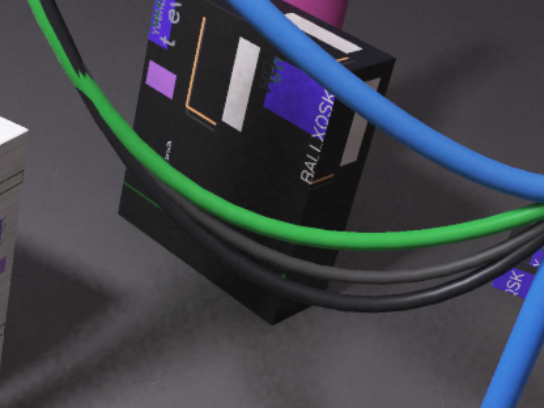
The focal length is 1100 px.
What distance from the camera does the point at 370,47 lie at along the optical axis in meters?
0.72

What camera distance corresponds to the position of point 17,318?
2.340ft

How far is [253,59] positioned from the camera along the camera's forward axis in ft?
2.36

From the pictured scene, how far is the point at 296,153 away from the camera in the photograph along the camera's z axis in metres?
0.71

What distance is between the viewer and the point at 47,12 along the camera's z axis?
1.427 feet

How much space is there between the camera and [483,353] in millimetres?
798

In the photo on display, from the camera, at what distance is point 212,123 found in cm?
75.7

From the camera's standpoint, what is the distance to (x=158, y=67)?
778 millimetres

